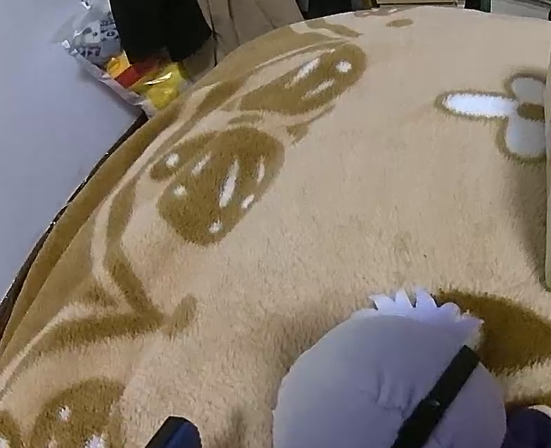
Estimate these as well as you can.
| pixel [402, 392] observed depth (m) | 0.10 |
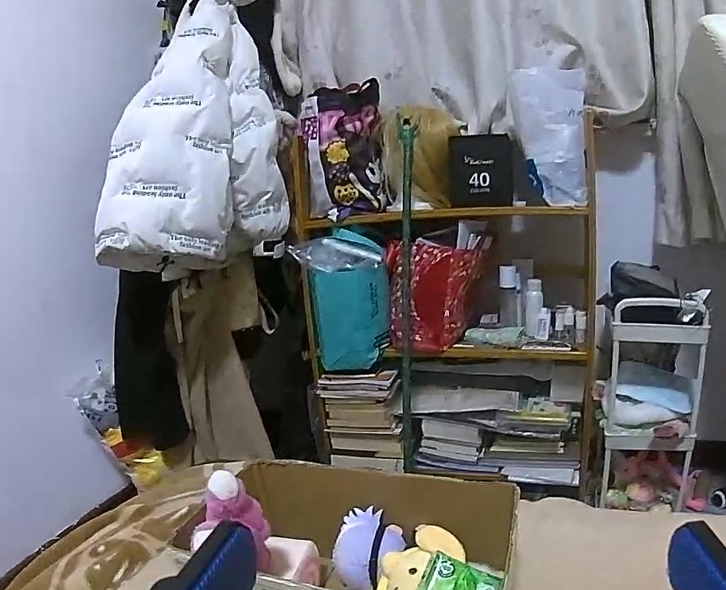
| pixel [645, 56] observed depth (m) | 0.97 |
